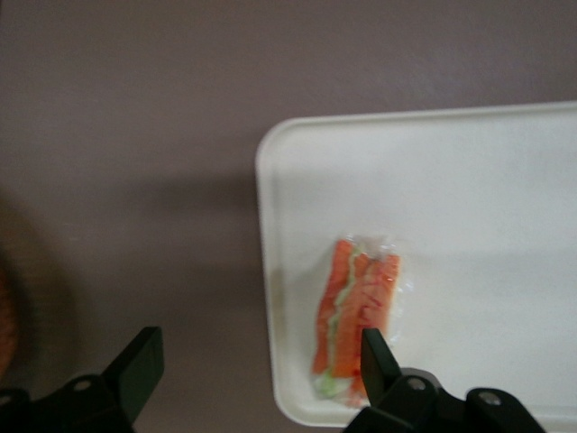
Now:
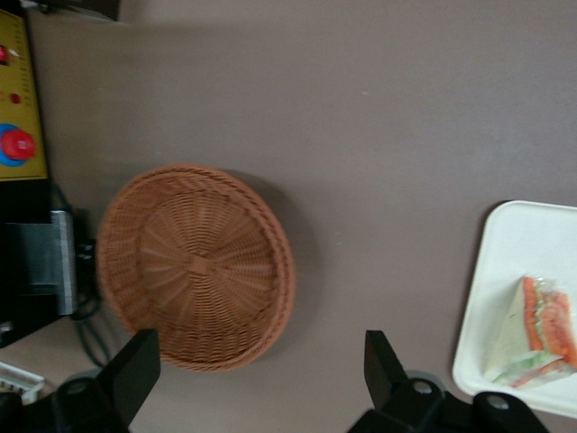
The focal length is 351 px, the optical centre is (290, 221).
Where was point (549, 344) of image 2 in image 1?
[337, 356]
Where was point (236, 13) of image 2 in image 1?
out of view
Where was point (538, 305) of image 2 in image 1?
[346, 283]
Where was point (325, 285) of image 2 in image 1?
[75, 301]
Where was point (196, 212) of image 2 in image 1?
out of view
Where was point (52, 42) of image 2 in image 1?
out of view
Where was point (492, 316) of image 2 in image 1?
[311, 306]
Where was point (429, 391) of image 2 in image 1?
on the gripper
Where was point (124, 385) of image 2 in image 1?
on the gripper
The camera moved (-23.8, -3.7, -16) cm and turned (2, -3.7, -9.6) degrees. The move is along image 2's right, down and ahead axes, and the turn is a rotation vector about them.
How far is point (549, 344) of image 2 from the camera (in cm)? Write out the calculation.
Match in image 1: (337, 356)
Lens distortion: small
Corrected for the turn = (337, 356) rotated by (-2, 3.7, 9.6) degrees = (336, 380)
Parallax in x = 336 − 549 = -213 px
Pixels from centre = 336 − 290 = 46 px
Depth = (focal length × move right − pixels from centre × move ahead) ÷ parallax = (351 × (-23.8) − 46 × (-16)) ÷ (-213) = (-8353.8 − (-736)) ÷ (-213) = -7617.8 ÷ (-213) = 35.8 cm
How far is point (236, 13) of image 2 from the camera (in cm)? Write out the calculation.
Match in image 1: out of view, so can't triangulate
Depth by eye ≈ 45.1 cm
